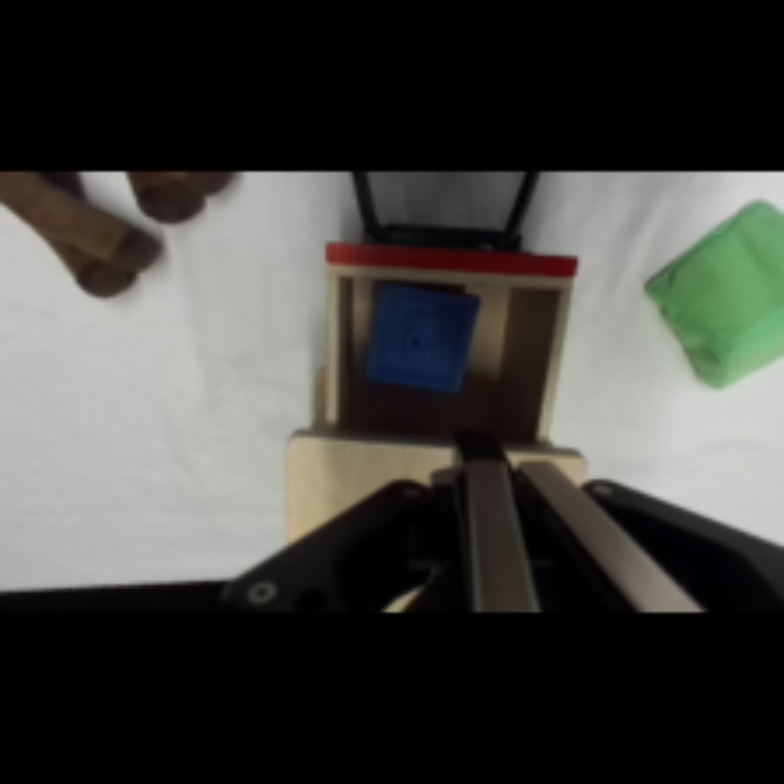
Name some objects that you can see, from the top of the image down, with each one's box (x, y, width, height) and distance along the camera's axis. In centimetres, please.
1. green cloth block: [648, 203, 136, 185], 26.1 cm
2. wooden drawer box: [326, 245, 252, 199], 27.6 cm
3. blue square block: [368, 284, 112, 108], 23.7 cm

